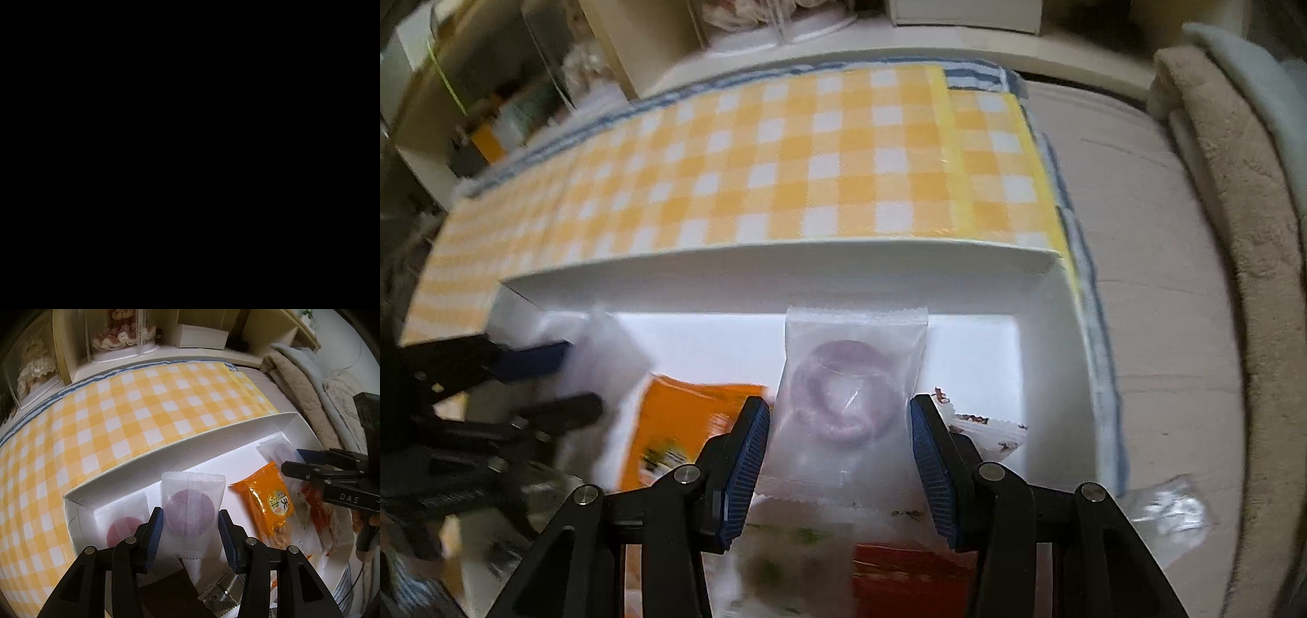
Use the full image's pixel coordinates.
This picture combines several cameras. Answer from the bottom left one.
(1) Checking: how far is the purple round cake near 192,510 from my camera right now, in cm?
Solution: 11.5
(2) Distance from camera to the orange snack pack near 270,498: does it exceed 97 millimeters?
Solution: yes
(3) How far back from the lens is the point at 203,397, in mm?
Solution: 178
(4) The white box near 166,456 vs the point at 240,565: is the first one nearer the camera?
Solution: no
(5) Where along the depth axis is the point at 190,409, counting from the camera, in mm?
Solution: 166
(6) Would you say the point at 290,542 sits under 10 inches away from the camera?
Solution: yes
